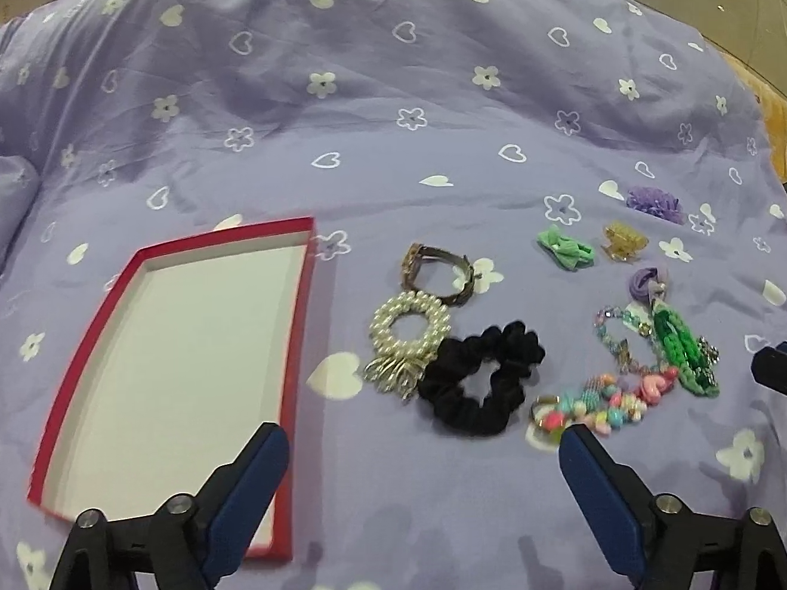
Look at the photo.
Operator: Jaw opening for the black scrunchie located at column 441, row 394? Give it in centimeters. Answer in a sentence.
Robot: The physical width of the black scrunchie located at column 441, row 394 comes out to 6.0 cm.
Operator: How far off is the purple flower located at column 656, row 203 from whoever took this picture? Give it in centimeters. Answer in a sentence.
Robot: Along the camera's viewing axis, the purple flower located at column 656, row 203 is 36.7 cm out.
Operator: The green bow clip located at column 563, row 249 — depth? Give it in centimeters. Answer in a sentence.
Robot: From where the picture was taken, the green bow clip located at column 563, row 249 is about 30.7 cm away.
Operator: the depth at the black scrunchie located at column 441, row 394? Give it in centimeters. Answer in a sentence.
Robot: From where the picture was taken, the black scrunchie located at column 441, row 394 is about 20.4 cm away.
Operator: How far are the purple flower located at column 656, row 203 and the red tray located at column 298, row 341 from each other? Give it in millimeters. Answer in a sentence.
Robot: Going straight from the purple flower located at column 656, row 203 to the red tray located at column 298, row 341 covers 421 mm.
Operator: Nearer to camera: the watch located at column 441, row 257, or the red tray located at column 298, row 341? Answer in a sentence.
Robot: Between the watch located at column 441, row 257 and the red tray located at column 298, row 341, the one closer to the camera is the red tray.
